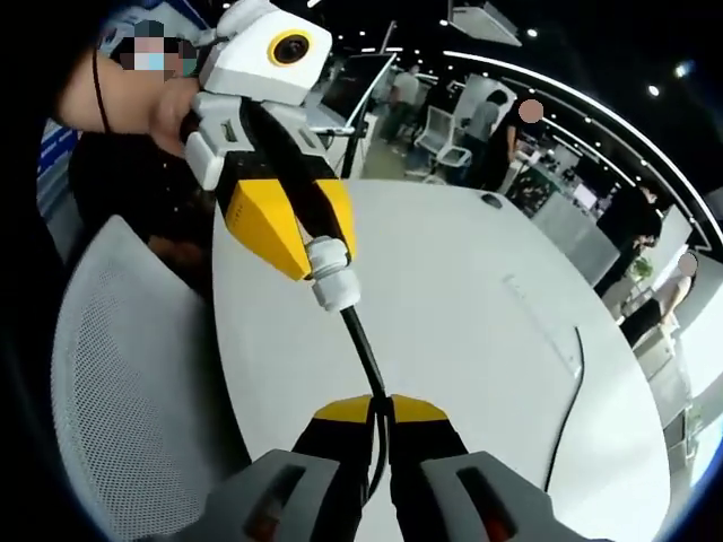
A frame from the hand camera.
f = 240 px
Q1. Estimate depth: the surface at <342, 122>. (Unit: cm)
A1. 51.3

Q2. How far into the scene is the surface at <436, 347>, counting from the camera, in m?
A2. 0.335

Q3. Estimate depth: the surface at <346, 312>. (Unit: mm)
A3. 103

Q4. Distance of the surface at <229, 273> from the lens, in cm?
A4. 32.3

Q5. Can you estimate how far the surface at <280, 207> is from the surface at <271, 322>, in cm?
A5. 24.0

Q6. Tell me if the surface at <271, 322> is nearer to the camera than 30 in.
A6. yes

